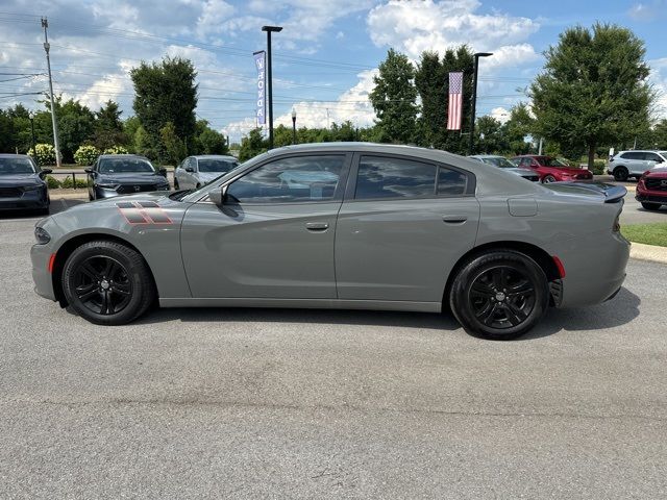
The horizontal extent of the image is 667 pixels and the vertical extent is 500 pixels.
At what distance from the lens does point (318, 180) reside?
429 cm

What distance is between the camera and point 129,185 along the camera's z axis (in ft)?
38.2

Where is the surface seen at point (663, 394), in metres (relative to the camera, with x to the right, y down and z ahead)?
(2.13, 0.93, 3.34)

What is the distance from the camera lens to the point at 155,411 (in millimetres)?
3055

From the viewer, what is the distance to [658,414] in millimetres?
3094

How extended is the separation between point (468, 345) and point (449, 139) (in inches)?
1752

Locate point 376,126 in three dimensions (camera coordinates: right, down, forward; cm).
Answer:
(450, -1286, 5391)

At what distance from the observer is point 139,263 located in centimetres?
433

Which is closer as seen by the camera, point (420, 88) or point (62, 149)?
point (420, 88)

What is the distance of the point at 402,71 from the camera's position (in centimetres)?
5372

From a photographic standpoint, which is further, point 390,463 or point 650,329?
point 650,329

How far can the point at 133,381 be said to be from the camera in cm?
344

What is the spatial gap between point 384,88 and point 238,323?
52.6 m

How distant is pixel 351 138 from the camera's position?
61812 millimetres

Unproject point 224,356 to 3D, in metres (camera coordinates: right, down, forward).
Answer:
(-0.81, 0.79, 3.85)

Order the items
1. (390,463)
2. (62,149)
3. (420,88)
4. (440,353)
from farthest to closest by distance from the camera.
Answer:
(62,149) > (420,88) > (440,353) > (390,463)

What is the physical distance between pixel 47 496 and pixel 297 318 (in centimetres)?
260

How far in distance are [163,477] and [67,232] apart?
8.87ft

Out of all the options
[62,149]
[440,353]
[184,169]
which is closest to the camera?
[440,353]

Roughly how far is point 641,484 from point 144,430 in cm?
253

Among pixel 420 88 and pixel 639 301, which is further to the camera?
pixel 420 88

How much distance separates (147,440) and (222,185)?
2.14 m

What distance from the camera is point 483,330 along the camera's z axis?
4.19 metres
